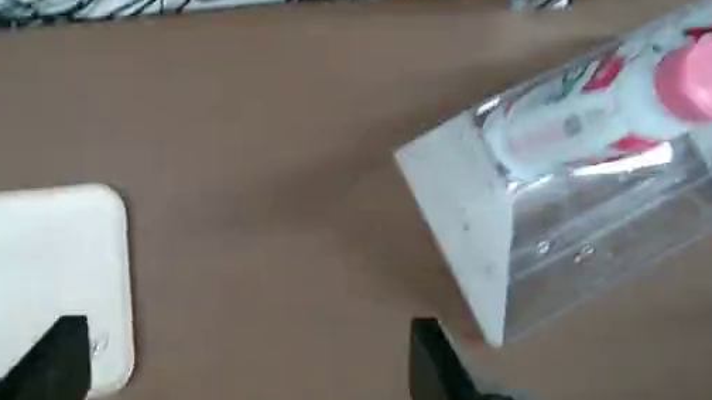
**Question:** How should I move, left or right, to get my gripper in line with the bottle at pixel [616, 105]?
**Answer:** Right.

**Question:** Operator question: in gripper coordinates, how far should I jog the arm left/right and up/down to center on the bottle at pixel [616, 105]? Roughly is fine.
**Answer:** Right: 19 cm, up: 6 cm.

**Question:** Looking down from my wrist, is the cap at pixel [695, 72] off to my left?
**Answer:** No.

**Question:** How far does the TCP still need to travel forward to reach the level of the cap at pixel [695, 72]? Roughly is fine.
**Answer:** 11 cm.

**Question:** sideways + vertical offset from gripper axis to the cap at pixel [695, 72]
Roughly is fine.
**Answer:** Right: 20 cm, up: 7 cm.

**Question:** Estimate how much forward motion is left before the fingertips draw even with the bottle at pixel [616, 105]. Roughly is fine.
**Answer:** 15 cm.

